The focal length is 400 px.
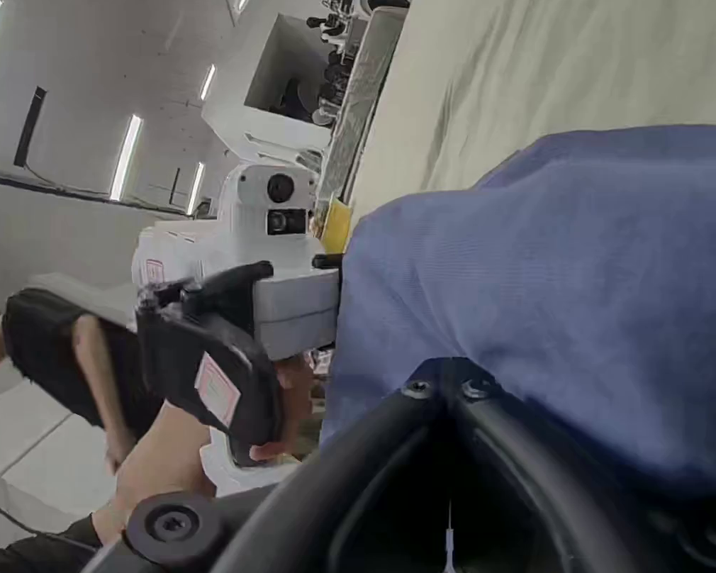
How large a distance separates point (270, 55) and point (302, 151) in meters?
2.008

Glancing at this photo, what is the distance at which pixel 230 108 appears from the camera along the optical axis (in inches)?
266.40

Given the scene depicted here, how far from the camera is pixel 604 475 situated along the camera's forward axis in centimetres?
6.3

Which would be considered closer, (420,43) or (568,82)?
(568,82)

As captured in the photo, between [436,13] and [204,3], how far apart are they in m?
8.356

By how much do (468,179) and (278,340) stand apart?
15.5 cm

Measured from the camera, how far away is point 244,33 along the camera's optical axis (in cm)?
639.6

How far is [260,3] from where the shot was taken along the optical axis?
20.453ft

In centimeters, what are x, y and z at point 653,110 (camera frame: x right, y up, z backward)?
(9.2, 5.2, -9.3)

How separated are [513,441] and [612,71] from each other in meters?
0.135

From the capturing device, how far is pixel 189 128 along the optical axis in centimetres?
796.8

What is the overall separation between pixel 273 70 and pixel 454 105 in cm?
807.0

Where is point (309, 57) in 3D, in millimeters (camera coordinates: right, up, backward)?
(-1164, 4440, -7152)

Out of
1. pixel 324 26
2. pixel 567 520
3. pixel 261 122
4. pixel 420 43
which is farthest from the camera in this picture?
pixel 261 122

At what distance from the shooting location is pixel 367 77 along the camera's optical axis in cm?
186.0

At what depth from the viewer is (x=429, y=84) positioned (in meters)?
0.438

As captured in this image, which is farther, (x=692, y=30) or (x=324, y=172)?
(x=324, y=172)

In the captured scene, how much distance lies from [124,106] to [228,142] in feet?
7.488

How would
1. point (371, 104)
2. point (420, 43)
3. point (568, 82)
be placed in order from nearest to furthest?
point (568, 82) → point (420, 43) → point (371, 104)

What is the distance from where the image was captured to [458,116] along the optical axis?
0.295 m

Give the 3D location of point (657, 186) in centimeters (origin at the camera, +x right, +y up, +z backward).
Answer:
(6.5, 1.9, -6.9)

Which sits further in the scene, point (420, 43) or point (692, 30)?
point (420, 43)

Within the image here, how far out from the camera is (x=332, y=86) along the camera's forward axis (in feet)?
22.699
